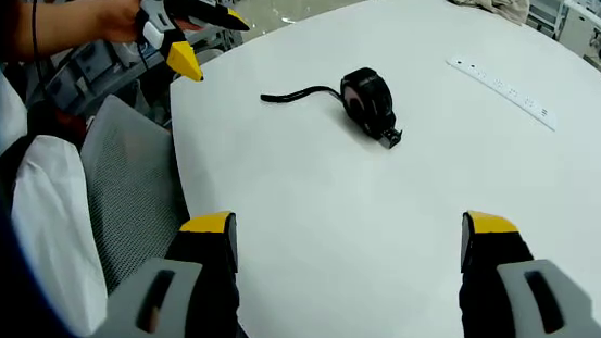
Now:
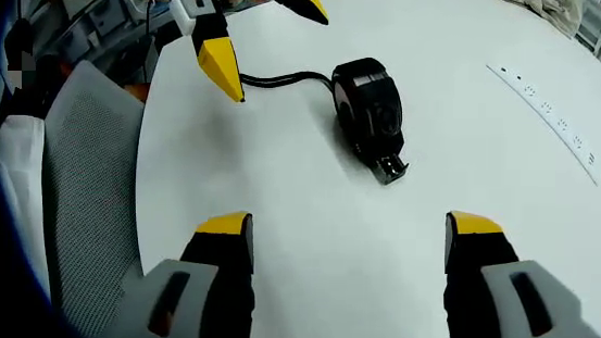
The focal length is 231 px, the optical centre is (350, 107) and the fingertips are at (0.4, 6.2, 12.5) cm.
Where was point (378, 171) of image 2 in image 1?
[383, 140]
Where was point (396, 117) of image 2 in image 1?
[389, 102]
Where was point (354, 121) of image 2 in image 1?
[364, 110]
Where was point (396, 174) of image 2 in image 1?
[395, 139]
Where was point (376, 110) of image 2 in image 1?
[377, 98]
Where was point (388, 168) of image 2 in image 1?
[389, 136]
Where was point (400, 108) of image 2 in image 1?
[390, 96]
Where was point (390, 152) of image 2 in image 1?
[388, 127]
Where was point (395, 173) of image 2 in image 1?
[394, 138]
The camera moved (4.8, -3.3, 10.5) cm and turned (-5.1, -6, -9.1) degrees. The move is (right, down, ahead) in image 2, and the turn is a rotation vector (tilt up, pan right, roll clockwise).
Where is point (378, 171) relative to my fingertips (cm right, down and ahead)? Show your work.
In image 1: (383, 140)
Lens distortion: small
With the camera's turn undone = (383, 140) rotated by (5.1, 6, 9.1) degrees = (404, 126)
Parallax in y = 126 − 171 = -45 px
Pixels from centre = 126 − 107 = 19 px
Depth = (focal length × move down − pixels from centre × move ahead) ÷ parallax = (231 × (-3.3) − 19 × 10.5) ÷ (-45) = (-762.3 − 199.5) ÷ (-45) = -961.8 ÷ (-45) = 21.4 cm
Right of the camera ≈ 2.7 cm
Down from the camera ≈ 6.1 cm
Offset = (right, down, depth) − fingertips = (2.7, 6.1, 21.4) − (0.4, 6.2, 12.5) = (2.3, -0.1, 8.9) cm
If I closed now, would that point be between the fingertips? no
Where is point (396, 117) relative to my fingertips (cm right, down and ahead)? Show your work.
In image 1: (389, 102)
Lens distortion: small
With the camera's turn undone = (389, 102) rotated by (5.1, 6, 9.1) degrees = (417, 89)
Parallax in y = 89 − 117 = -28 px
Pixels from centre = 89 − 107 = -18 px
Depth = (focal length × move down − pixels from centre × move ahead) ÷ parallax = (231 × (-3.3) − (-18) × 10.5) ÷ (-28) = (-762.3 − (-189)) ÷ (-28) = -573.3 ÷ (-28) = 20.5 cm
Right of the camera = (x − centre x) × depth ÷ focal length = (396 − 350) × 20.5 ÷ 231 = 4.1 cm
Down from the camera = (y − centre y) × depth ÷ focal length = (117 − 107) × 20.5 ÷ 231 = 0.9 cm
Offset = (right, down, depth) − fingertips = (4.1, 0.9, 20.5) − (0.4, 6.2, 12.5) = (3.7, -5.3, 8.0) cm
If I closed now, would that point be between the fingertips? no
